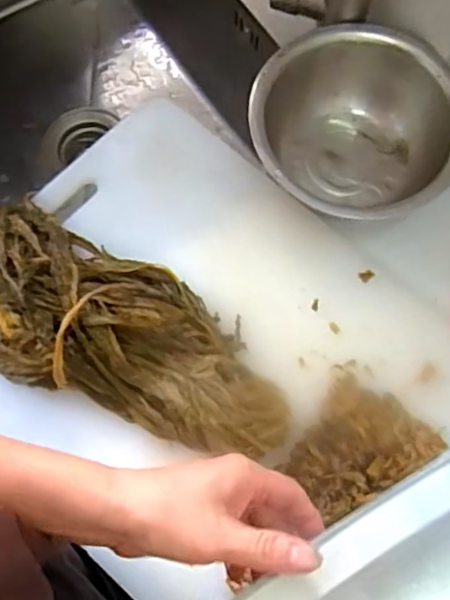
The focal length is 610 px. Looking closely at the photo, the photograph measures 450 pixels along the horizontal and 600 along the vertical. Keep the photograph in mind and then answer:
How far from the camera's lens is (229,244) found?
0.540 metres

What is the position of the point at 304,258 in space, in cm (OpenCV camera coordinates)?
(6.8, -3.3, 52.8)

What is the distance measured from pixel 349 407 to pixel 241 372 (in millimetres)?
90

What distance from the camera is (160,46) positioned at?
2.729 ft

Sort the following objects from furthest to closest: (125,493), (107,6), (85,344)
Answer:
(107,6), (85,344), (125,493)

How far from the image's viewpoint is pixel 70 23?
88.3 cm

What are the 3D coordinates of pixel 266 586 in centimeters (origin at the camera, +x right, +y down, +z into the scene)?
(2.3, 15.9, 31.9)

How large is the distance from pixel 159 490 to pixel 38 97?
0.746 m

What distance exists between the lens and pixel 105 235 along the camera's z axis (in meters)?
0.550

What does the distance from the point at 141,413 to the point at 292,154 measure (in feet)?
0.919

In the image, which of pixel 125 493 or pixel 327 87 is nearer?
pixel 125 493

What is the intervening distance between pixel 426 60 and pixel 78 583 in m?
0.488

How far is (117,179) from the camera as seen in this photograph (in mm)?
567

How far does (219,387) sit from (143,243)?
17.1 centimetres

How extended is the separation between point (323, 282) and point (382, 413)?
0.123m

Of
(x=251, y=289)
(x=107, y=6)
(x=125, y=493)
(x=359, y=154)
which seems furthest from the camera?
(x=107, y=6)

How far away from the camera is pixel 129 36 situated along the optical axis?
0.844m

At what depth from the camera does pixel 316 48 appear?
0.550 meters

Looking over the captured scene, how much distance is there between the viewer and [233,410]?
16.84 inches

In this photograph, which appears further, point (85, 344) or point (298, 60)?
point (298, 60)

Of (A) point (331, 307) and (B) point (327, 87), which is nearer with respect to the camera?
(A) point (331, 307)

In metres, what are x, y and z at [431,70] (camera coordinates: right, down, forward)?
(0.169, -0.185, 0.532)

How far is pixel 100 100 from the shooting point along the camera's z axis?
0.824 meters
